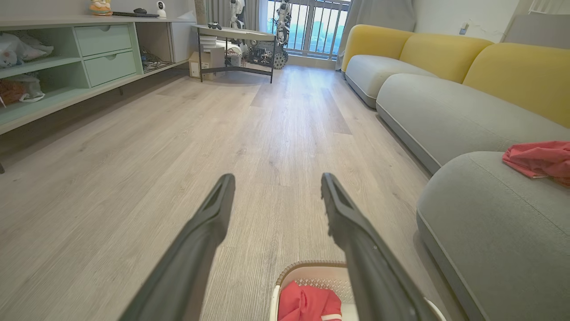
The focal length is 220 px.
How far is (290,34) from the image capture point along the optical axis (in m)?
3.64

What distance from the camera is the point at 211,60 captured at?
206.0 cm

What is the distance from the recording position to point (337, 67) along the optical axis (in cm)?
348.2

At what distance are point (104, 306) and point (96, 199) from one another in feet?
1.32

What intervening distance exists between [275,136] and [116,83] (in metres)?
1.00

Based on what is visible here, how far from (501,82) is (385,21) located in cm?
227.8

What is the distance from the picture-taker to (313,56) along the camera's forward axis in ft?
12.12

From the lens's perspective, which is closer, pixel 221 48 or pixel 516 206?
pixel 516 206

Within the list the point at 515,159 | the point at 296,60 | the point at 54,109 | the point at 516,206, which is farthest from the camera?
the point at 296,60

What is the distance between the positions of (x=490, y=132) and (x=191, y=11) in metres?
2.94

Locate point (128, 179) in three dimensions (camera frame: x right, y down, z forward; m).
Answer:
(-0.602, 0.104, 0.837)

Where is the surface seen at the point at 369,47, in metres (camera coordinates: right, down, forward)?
(1.059, -1.297, 2.634)

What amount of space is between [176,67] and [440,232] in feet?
8.87

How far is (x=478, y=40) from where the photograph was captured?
5.096ft

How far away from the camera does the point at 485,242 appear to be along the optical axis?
0.44 m

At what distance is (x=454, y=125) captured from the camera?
2.977ft

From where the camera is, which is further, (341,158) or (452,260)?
(341,158)

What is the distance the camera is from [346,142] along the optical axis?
1.30 m

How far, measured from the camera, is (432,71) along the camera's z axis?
76.11 inches

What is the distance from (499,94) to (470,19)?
120.6cm

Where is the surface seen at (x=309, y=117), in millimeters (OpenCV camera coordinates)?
(197, -269, 1609)

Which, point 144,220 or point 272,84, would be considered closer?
point 144,220

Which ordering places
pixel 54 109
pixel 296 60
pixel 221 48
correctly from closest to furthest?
pixel 54 109 → pixel 221 48 → pixel 296 60
